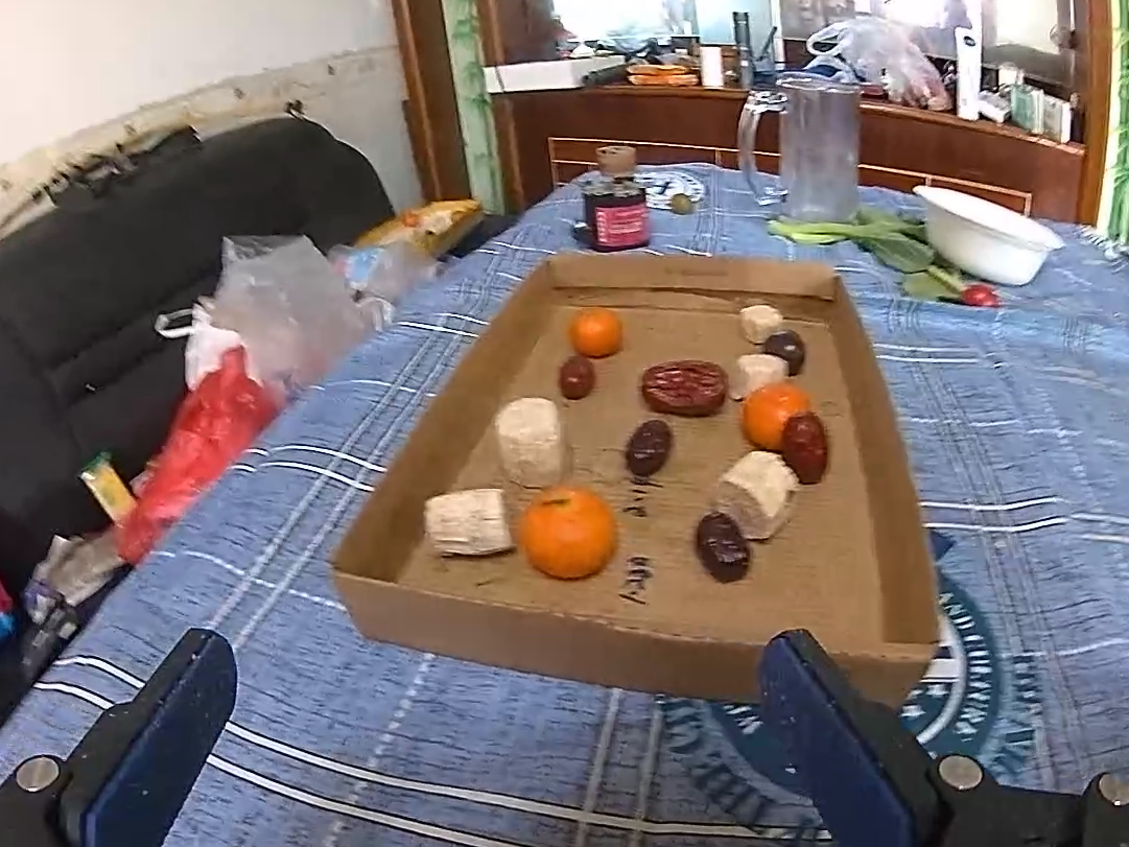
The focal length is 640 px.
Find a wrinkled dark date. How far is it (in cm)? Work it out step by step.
Position in the image: (672, 387)
Endpoints: (640, 389), (727, 389)
Size in pixels = 727 - 640 = 87 px
True size ≈ 4.4 cm
Depth = focal length * true size / size in pixels = 640 * 4.4 / 87 = 32.4 cm
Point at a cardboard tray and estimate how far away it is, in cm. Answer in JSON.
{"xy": [846, 571], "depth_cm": 22.2}
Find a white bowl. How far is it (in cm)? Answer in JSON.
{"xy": [980, 236], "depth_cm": 38.8}
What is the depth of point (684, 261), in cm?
40.1
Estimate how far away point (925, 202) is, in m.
0.430
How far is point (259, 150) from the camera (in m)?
1.121
